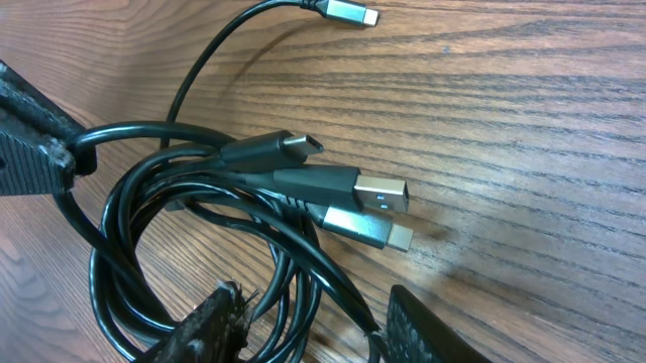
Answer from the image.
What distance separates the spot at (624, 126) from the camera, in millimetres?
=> I'd estimate 120 millimetres.
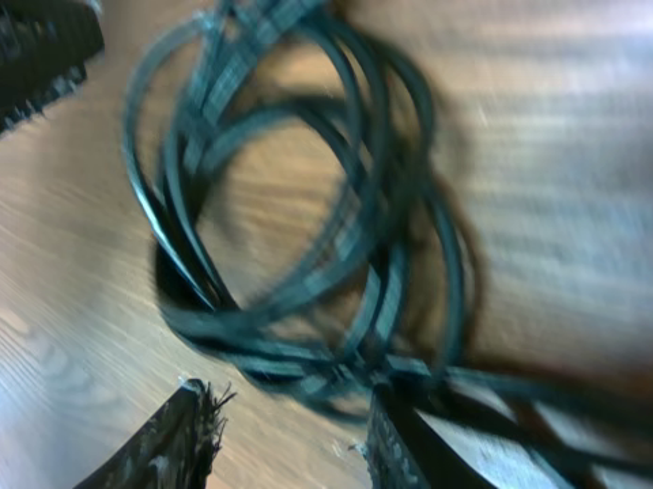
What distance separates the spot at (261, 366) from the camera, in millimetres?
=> I'd estimate 142 millimetres.
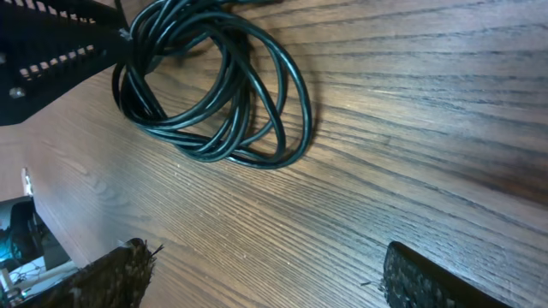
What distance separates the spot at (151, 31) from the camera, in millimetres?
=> I'd estimate 186 millimetres.
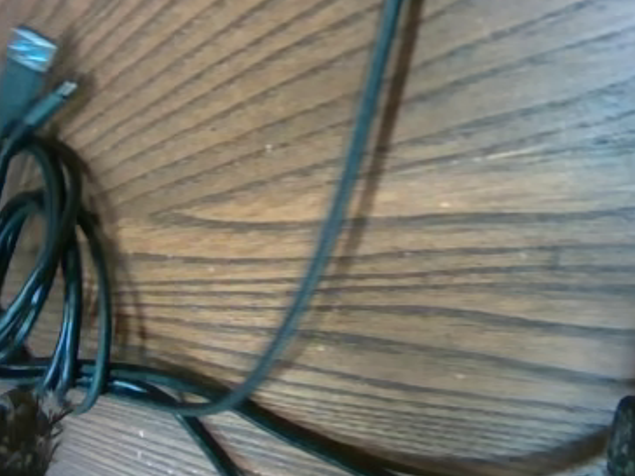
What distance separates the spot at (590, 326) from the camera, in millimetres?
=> I'd estimate 108 millimetres.
